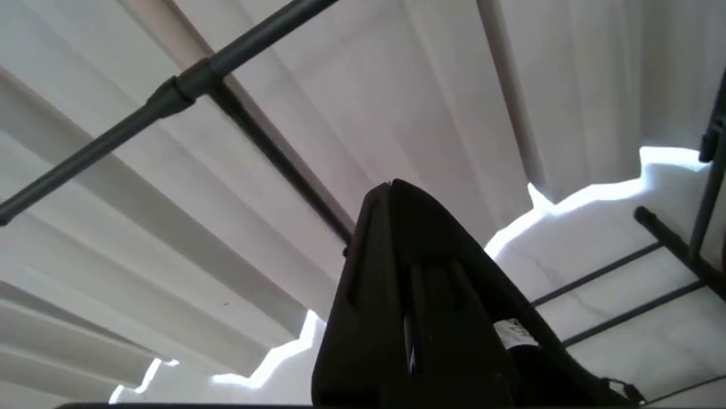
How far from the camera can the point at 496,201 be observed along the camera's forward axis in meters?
1.15

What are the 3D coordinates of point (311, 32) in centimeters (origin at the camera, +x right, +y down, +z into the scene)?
(-9.5, -33.4, 70.9)

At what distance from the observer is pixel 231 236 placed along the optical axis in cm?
101.3

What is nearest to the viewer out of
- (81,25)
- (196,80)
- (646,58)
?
(196,80)

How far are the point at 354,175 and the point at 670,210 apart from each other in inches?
39.50

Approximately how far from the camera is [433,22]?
0.74 m

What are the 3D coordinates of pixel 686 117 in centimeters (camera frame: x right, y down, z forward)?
(83.1, -22.6, 93.6)

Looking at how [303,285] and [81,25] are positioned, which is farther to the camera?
[303,285]

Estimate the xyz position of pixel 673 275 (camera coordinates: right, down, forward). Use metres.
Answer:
(0.897, 0.199, 1.055)

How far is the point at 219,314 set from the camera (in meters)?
1.15

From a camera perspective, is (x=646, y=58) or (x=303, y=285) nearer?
(x=646, y=58)

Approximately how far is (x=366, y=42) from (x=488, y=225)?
28.59 inches

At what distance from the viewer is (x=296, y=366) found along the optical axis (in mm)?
1398

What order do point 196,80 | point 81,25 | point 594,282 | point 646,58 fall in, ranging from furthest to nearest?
point 594,282 > point 646,58 > point 81,25 > point 196,80

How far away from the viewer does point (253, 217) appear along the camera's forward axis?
100.8 cm

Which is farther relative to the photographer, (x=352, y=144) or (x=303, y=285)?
(x=303, y=285)

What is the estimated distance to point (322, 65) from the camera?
29.85 inches

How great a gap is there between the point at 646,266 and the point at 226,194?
48.19 inches

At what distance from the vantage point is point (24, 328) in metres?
1.19

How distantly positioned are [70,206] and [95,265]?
17.3 cm

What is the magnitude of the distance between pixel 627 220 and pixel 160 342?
5.009 feet

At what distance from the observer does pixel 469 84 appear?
86.0 centimetres

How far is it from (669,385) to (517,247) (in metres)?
0.54
